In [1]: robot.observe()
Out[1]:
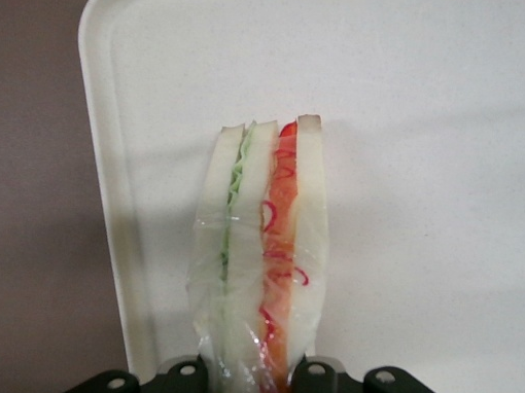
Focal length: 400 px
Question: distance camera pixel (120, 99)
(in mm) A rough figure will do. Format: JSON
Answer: {"estimate_mm": 214}

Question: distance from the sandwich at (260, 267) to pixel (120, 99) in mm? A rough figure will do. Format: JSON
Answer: {"estimate_mm": 128}

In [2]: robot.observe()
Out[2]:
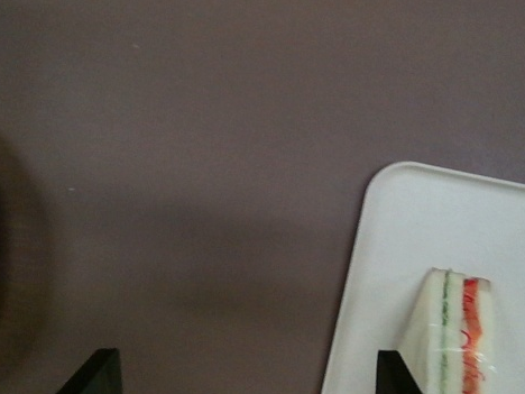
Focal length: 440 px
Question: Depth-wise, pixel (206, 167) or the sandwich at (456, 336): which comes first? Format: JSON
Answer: {"estimate": "sandwich at (456, 336)"}

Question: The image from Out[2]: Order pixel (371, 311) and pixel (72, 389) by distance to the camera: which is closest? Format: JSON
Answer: {"estimate": "pixel (72, 389)"}

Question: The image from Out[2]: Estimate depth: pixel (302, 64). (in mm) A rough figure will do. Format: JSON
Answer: {"estimate_mm": 374}

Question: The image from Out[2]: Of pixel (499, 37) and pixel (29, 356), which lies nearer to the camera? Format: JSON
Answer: {"estimate": "pixel (499, 37)"}

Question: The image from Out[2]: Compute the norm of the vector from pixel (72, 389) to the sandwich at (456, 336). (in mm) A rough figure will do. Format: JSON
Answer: {"estimate_mm": 282}

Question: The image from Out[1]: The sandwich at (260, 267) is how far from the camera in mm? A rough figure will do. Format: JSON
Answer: {"estimate_mm": 140}

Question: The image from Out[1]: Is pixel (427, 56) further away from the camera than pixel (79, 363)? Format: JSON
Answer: {"estimate": false}

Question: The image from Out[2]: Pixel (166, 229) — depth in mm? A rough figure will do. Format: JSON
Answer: {"estimate_mm": 393}

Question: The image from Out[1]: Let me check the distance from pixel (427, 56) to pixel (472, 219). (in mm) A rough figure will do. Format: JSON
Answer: {"estimate_mm": 87}

